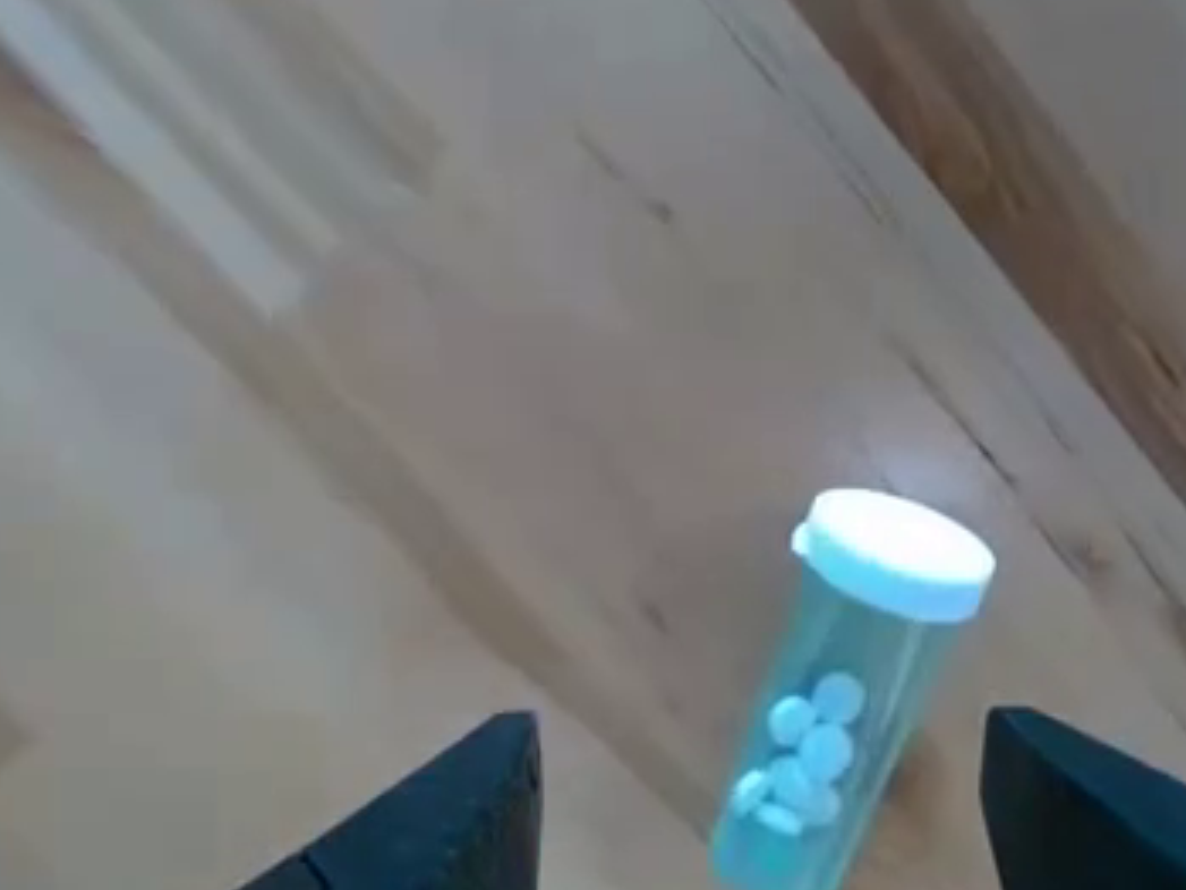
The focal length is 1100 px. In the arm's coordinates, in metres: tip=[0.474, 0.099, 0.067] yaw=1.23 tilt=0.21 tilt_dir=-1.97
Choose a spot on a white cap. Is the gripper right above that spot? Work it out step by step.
White cap: pixel (881, 545)
Going straight down, the gripper lands at: (820, 583)
Error right in the image: about 0.007 m
Error up in the image: about 0.006 m
Image right, in the arm's axes = (cos(yaw), sin(yaw)) = (cos(1.23), sin(1.23)) = (0.334, 0.942)
Image up, in the arm's axes = (-sin(yaw), cos(yaw)) = (-0.942, 0.334)
Move = error right * image right + error up * image up = 0.007 * (0.334, 0.942) + 0.006 * (-0.942, 0.334) = (-0.003, 0.009) m
Goal = tip + move = (0.474, 0.099) + (-0.003, 0.009) = (0.471, 0.108) m
Length of the move = sqrt((-0.003)^2 + 0.009^2) = 0.009 m
Lined up (within 0.02 m)? 0.009 < 0.02, so yes
